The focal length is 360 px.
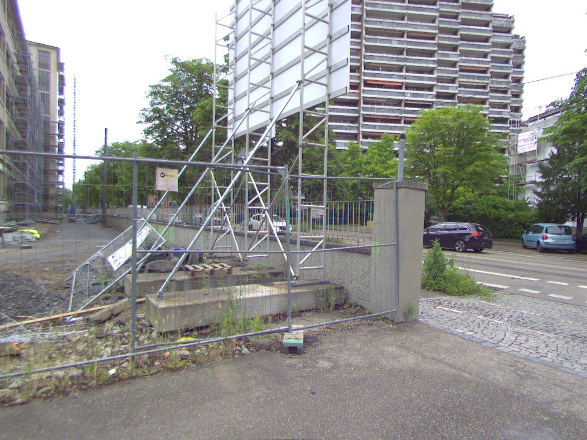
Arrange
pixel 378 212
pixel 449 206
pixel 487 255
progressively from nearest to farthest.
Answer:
pixel 378 212 < pixel 487 255 < pixel 449 206

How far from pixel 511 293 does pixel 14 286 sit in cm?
969

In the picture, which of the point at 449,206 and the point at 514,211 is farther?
the point at 449,206

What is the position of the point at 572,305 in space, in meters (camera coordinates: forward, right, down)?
(7.27, 5.63, 1.66)

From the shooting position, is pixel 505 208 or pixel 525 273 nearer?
pixel 525 273

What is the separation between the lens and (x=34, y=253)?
12.4 m

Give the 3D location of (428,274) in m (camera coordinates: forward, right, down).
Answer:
(8.48, 3.17, 1.22)

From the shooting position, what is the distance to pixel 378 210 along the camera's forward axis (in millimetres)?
5395

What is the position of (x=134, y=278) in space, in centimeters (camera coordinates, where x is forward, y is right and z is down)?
(601, -265, 94)

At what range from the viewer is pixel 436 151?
29744mm

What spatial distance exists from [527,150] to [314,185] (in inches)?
890

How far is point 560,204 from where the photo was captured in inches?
966

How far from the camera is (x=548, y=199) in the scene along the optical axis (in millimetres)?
25431

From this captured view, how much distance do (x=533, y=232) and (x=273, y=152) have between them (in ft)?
51.1

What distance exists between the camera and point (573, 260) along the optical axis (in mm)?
14512

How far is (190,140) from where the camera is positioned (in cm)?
2897

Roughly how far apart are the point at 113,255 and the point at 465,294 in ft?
24.2

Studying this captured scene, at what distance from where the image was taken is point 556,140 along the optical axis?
20.1 meters

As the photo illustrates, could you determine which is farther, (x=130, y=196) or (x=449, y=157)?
(x=449, y=157)

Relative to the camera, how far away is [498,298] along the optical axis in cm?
751

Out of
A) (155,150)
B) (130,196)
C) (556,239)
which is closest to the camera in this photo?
(130,196)

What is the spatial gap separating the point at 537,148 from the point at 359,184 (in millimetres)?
20907

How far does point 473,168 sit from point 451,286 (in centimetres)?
1950
